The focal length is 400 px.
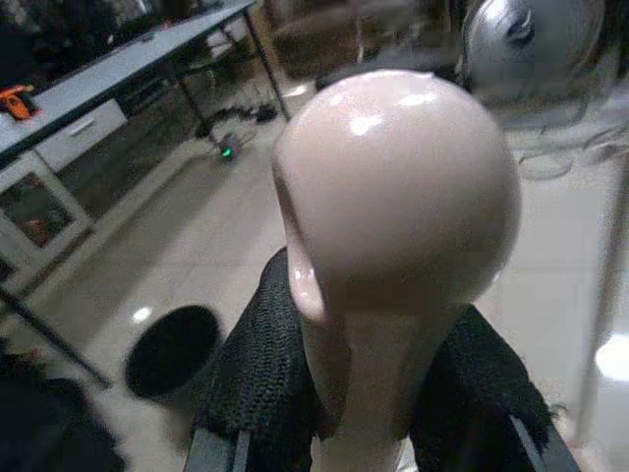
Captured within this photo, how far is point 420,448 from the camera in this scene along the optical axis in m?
0.068

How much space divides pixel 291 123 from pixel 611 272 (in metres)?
0.477

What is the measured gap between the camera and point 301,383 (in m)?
0.059

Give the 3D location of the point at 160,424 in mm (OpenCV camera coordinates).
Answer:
(-391, 466, 980)

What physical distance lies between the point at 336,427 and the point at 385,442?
0.038 feet

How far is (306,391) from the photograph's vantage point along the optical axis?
0.195ft

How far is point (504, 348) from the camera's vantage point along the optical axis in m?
0.066

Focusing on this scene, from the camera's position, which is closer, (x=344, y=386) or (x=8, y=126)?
(x=344, y=386)

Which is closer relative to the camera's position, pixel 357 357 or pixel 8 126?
pixel 357 357

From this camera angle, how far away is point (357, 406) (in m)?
0.063

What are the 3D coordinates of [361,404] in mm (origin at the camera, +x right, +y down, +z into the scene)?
(7, 27, 63)

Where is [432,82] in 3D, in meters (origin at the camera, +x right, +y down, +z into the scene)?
(0.016, -0.022, 0.057)

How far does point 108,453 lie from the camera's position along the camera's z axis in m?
0.896

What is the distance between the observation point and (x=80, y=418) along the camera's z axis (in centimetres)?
88.2

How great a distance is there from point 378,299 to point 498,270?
2.0 cm

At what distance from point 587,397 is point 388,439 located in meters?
0.642

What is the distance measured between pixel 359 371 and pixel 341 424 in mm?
18

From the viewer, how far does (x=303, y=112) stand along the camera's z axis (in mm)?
59

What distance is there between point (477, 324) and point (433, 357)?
11 mm

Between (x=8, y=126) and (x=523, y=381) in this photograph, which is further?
(x=8, y=126)

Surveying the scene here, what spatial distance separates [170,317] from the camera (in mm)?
925
